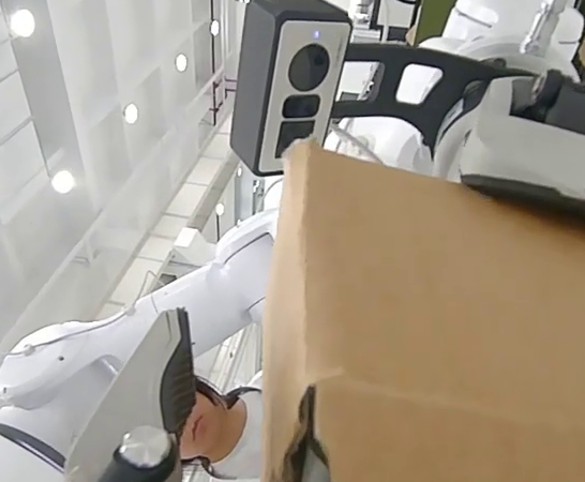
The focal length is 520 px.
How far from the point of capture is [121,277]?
578.8 centimetres

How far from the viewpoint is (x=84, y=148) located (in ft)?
16.499

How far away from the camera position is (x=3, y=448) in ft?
1.349

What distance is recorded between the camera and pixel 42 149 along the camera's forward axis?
4873mm

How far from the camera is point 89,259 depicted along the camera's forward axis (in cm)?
535.5

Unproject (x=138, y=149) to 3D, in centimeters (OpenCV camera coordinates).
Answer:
(-179.6, -105.4, 599.8)

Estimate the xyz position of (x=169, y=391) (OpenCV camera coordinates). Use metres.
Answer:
(-0.025, 0.030, 0.098)

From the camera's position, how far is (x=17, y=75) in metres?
4.500

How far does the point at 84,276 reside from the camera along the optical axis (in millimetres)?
5301

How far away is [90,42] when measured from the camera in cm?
504.6

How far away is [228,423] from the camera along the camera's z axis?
849mm
